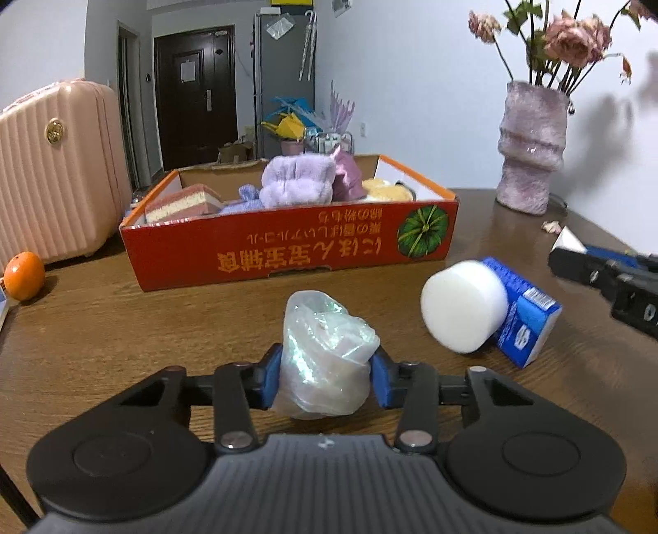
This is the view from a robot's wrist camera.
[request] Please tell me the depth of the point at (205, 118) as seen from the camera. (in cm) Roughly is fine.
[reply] The camera is 380 centimetres from the point at (205, 118).
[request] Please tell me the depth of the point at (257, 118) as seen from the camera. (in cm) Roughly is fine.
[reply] The camera is 252 centimetres from the point at (257, 118).
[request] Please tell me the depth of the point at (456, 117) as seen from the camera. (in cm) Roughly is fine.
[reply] The camera is 90 centimetres from the point at (456, 117).
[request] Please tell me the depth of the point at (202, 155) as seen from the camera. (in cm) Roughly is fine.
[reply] The camera is 409 centimetres from the point at (202, 155).
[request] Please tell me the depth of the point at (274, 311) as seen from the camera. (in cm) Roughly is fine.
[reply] The camera is 25 centimetres from the point at (274, 311).
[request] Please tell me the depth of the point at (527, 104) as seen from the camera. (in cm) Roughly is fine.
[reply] The camera is 38 centimetres from the point at (527, 104).
